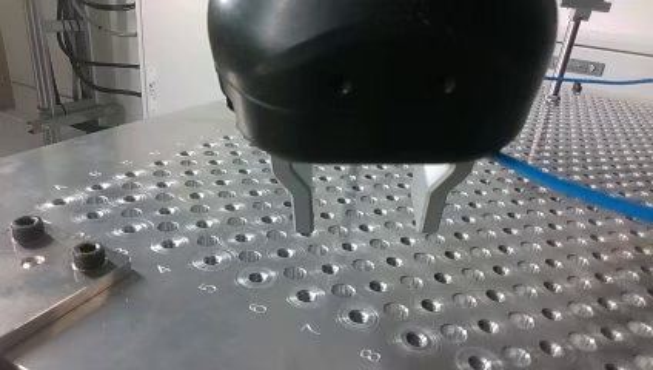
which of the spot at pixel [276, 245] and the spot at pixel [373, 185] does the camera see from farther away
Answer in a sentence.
The spot at pixel [373, 185] sits farther back.
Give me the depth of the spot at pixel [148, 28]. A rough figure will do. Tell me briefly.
Maybe 155 centimeters.
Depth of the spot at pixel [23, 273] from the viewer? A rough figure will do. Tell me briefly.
Somewhere near 15 centimeters.
